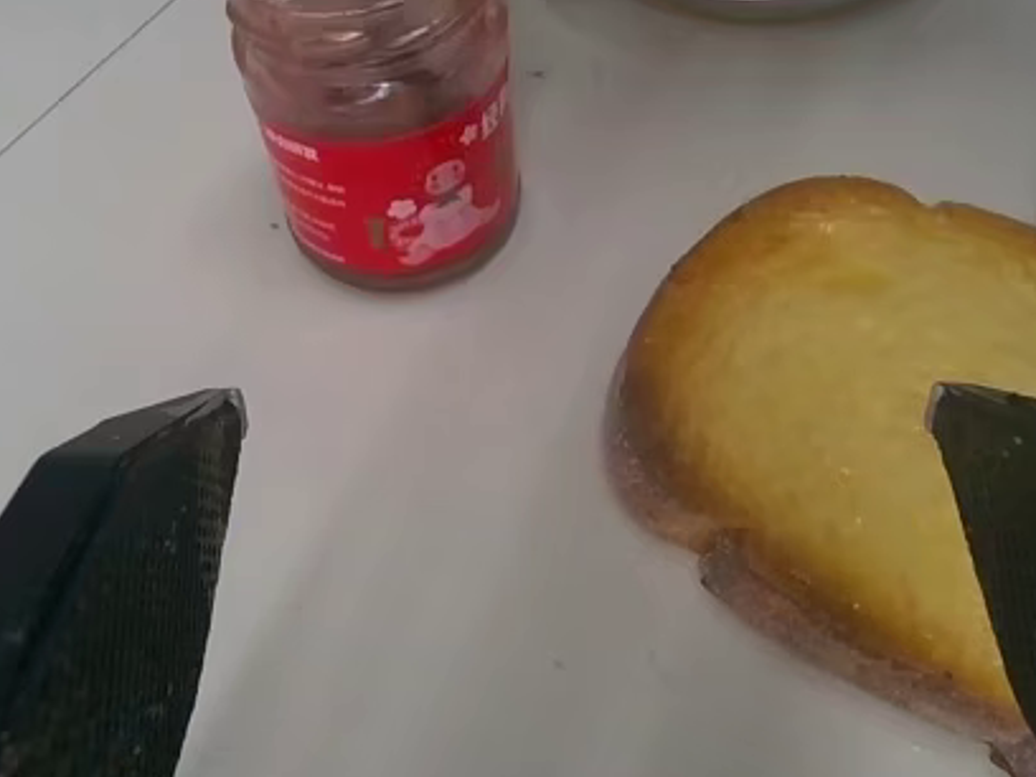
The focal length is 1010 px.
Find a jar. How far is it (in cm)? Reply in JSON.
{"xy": [379, 97], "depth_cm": 19.1}
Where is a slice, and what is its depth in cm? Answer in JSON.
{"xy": [785, 361], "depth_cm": 19.9}
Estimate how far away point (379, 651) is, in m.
0.188
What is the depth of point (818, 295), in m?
0.208
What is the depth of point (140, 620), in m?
0.075
